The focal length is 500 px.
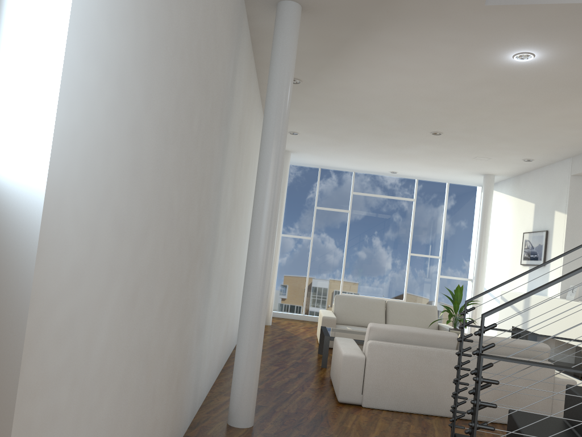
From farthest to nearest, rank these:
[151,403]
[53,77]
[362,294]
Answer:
[362,294]
[151,403]
[53,77]

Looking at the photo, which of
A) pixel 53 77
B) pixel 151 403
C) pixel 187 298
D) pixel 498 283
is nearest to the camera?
pixel 53 77

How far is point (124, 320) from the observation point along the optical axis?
1.36m

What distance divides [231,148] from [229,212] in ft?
1.55

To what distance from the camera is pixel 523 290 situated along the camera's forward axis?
20.7ft

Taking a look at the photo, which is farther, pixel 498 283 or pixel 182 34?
pixel 498 283

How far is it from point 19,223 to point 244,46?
8.45ft

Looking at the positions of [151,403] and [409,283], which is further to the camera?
[409,283]

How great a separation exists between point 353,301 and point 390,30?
372 centimetres

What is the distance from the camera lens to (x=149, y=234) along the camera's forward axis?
151 cm

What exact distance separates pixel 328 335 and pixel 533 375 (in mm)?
1763

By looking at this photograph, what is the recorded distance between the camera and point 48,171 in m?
0.85

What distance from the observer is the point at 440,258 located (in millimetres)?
7938

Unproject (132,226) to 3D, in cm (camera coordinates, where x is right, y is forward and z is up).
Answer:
(-42, 133, 1)

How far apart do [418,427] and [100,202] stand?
2.69 meters

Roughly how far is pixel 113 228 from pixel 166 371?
95cm

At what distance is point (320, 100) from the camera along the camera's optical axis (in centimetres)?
460

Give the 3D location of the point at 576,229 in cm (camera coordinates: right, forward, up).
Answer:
(312, 550, 2)

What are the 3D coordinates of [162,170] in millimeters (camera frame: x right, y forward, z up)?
(-401, 1568, 189)

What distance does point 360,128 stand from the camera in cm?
538

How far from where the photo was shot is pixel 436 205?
315 inches

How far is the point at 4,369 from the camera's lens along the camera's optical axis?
0.83m
